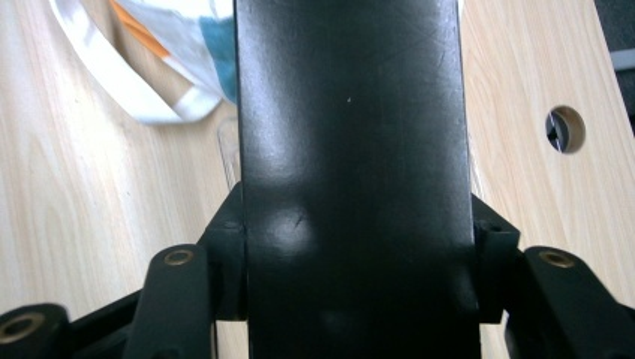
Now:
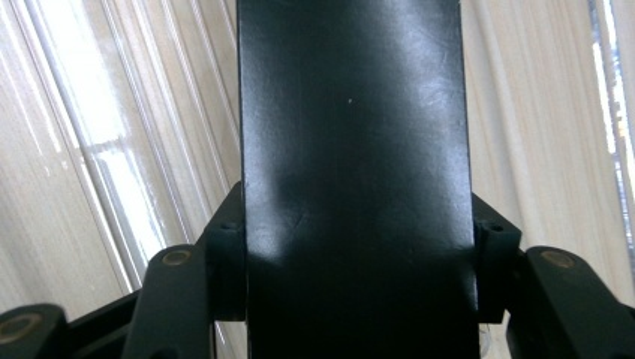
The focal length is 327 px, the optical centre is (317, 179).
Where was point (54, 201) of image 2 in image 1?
hidden
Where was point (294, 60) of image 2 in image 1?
moved
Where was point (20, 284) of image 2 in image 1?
[220, 345]
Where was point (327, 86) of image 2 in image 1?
moved
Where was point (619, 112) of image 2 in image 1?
hidden
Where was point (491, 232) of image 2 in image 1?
on the gripper
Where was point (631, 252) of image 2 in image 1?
hidden
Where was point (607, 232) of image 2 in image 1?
hidden
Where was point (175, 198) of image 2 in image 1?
hidden
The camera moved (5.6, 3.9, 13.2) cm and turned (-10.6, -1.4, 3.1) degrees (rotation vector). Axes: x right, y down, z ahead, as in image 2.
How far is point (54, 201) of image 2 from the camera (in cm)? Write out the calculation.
In image 1: hidden, so can't triangulate
Depth by eye ≈ 12.6 cm
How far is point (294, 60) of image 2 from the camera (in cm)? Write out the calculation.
In image 1: it moved, so can't triangulate
Depth by eye ≈ 7.2 cm
